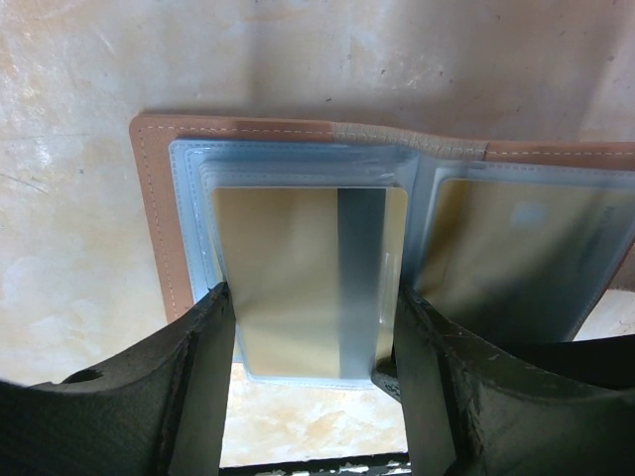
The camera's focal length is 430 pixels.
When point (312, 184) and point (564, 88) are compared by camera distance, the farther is point (564, 88).
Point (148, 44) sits 4.5 inches from the camera.
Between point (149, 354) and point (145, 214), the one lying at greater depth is point (145, 214).
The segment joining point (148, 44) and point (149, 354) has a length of 3.2 inches.
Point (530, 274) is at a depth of 5.4 inches.
